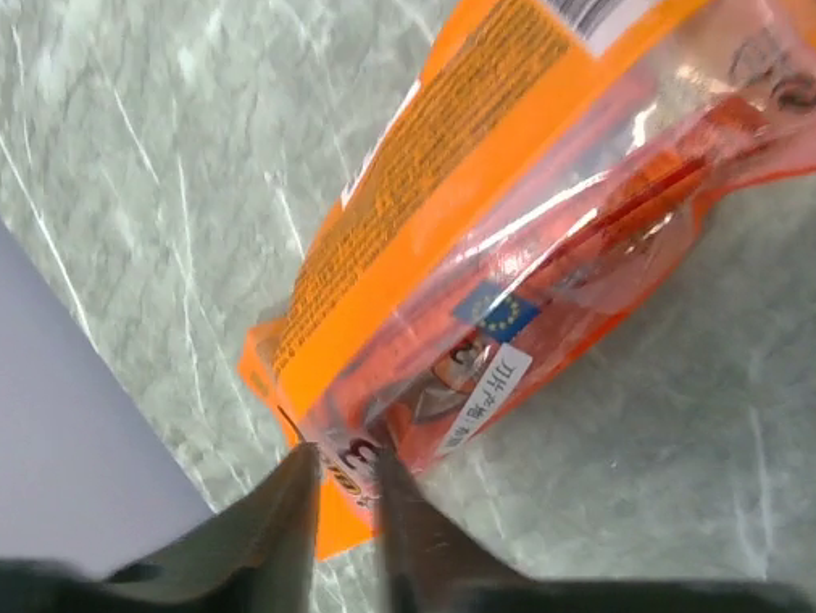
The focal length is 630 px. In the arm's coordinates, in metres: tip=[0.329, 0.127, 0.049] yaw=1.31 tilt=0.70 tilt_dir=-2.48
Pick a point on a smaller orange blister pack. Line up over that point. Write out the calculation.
Smaller orange blister pack: pixel (563, 144)
Going straight down, the gripper lands at: (345, 461)
Gap right in the image ≈ 0.042 m
Gap up in the image ≈ 0.073 m
Image right, in the arm's axes = (cos(yaw), sin(yaw)) = (cos(1.31), sin(1.31)) = (0.258, 0.966)
Image up, in the arm's axes = (-sin(yaw), cos(yaw)) = (-0.966, 0.258)
Move = gap right * image right + gap up * image up = 0.042 * (0.258, 0.966) + 0.073 * (-0.966, 0.258) = (-0.060, 0.059) m
New position = tip + move = (0.329, 0.127) + (-0.060, 0.059) = (0.269, 0.186) m
Distance to move = sqrt((-0.060)^2 + 0.059^2) = 0.084 m
Lined up already (within 0.02 m)? 0.084 >= 0.02, so no
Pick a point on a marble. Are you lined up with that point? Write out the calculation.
Marble: pixel (166, 144)
Going straight down, the gripper lands at: (345, 461)
Gap right in the image ≈ -0.094 m
Gap up in the image ≈ 0.061 m
Image right, in the arm's axes = (cos(yaw), sin(yaw)) = (cos(1.31), sin(1.31)) = (0.258, 0.966)
Image up, in the arm's axes = (-sin(yaw), cos(yaw)) = (-0.966, 0.258)
Move = gap right * image right + gap up * image up = -0.094 * (0.258, 0.966) + 0.061 * (-0.966, 0.258) = (-0.083, -0.075) m
New position = tip + move = (0.329, 0.127) + (-0.083, -0.075) = (0.246, 0.052) m
Distance to move = sqrt((-0.083)^2 + (-0.075)^2) = 0.112 m
Lined up (within 0.02 m)? 0.112 >= 0.02, so no
